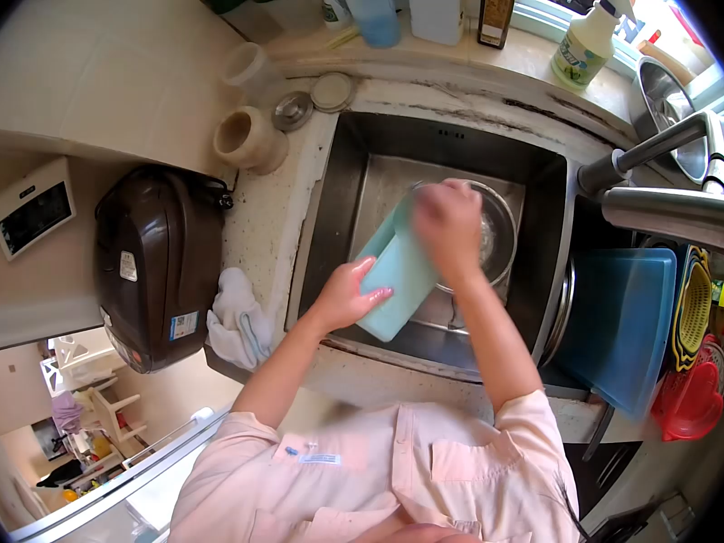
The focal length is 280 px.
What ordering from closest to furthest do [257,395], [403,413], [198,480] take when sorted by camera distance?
[198,480], [257,395], [403,413]

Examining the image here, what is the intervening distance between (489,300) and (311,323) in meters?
0.222

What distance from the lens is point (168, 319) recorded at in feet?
1.115

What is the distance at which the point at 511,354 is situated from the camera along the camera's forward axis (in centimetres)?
29.6

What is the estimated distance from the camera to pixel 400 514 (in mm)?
178

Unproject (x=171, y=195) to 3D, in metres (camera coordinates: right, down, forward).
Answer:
(-0.281, -0.115, 0.332)

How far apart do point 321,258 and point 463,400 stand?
35.9cm

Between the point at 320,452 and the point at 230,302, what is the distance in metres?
0.280

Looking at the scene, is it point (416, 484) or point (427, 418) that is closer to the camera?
point (416, 484)

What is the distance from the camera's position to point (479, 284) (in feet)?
1.051

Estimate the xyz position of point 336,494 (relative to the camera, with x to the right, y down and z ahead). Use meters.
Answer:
(-0.021, 0.210, 0.199)

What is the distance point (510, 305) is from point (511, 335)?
0.308 meters

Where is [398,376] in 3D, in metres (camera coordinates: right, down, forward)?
(0.061, 0.173, 0.434)

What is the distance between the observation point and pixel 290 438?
10.93 inches

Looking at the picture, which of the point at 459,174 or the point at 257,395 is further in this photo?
the point at 459,174

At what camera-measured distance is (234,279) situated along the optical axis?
17.34 inches

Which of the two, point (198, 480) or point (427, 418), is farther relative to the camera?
point (427, 418)

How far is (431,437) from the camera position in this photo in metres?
0.290

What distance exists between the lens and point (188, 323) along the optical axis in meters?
0.392

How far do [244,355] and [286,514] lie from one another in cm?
31.7

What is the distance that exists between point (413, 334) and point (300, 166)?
44.5 cm

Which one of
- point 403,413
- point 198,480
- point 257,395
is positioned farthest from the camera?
point 403,413

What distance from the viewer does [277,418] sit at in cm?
34.6
